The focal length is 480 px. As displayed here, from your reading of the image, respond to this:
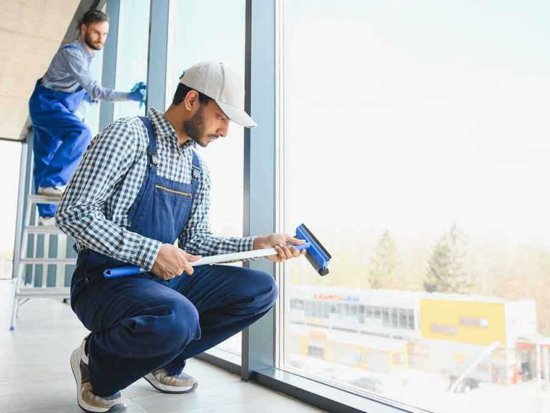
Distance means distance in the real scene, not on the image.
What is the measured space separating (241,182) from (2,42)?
4.57m

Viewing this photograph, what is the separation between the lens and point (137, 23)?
12.0ft

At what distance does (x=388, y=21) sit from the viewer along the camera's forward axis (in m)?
1.45

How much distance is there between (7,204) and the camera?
26.2 feet

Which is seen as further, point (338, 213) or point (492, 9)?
point (338, 213)

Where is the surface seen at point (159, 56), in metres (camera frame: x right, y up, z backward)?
(-0.67, 0.86, -2.75)

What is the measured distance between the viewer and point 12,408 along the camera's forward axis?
4.24 ft

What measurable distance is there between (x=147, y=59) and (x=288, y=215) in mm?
1538

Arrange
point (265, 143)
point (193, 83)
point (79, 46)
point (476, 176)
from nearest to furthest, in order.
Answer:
1. point (476, 176)
2. point (193, 83)
3. point (265, 143)
4. point (79, 46)

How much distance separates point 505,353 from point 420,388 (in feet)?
0.96

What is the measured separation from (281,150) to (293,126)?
108mm

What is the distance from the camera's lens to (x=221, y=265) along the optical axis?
149cm

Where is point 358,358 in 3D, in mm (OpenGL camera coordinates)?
(254, -462, -1449)

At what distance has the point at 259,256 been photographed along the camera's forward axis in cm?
128

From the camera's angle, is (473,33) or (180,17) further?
(180,17)

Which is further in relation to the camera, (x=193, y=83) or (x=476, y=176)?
(x=193, y=83)

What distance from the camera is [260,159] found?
1.71 m

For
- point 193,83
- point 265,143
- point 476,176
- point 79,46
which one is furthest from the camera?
point 79,46

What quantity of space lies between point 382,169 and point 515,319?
0.55 meters

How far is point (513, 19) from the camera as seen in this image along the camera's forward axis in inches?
44.2

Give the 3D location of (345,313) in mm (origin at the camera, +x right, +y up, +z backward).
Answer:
(214, -325, -1447)

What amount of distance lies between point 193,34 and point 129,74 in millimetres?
1296

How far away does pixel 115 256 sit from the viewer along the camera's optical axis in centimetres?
117
